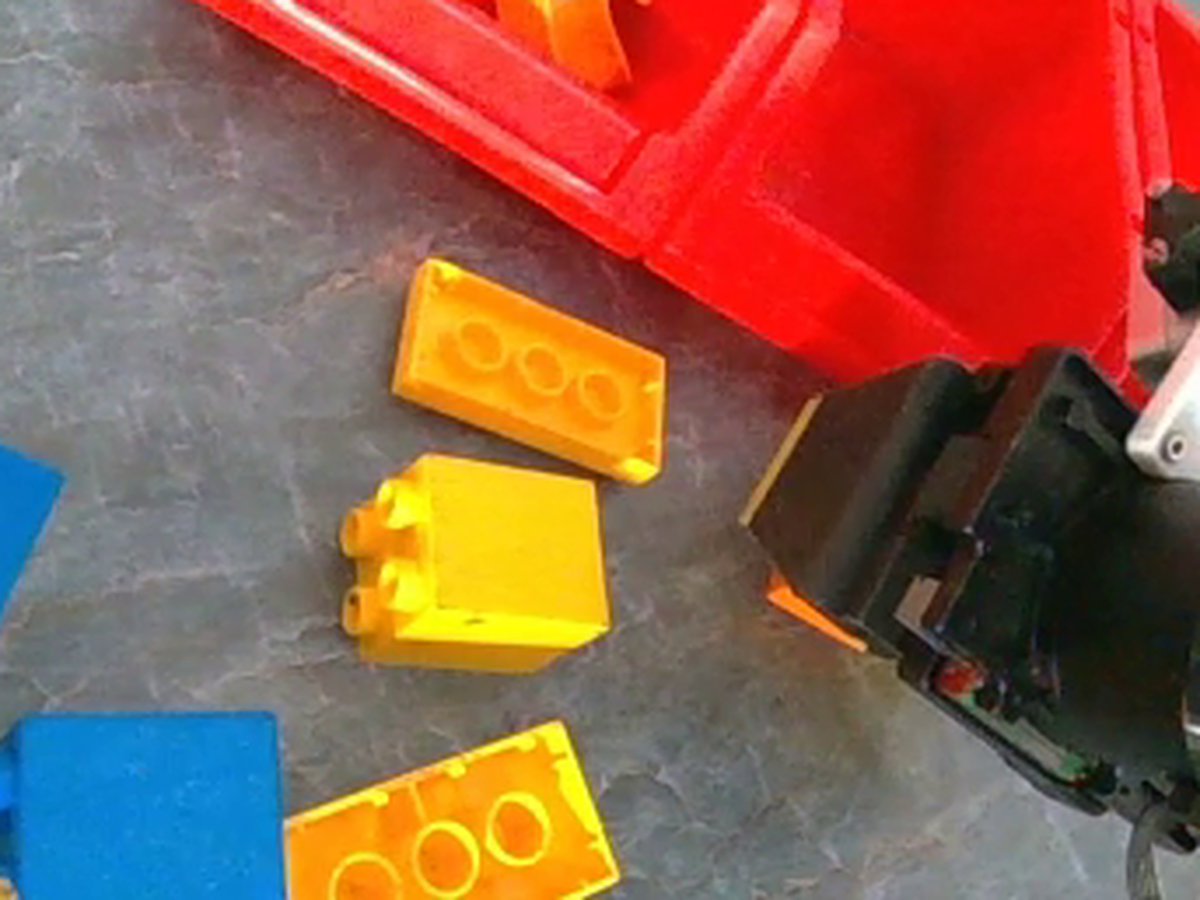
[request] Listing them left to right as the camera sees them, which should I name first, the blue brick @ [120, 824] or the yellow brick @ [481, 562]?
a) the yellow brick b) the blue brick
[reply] b)
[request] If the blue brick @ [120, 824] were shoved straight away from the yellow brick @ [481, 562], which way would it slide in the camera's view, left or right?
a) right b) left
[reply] b)
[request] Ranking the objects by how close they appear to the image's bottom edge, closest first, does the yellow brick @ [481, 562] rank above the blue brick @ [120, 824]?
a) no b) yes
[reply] a)
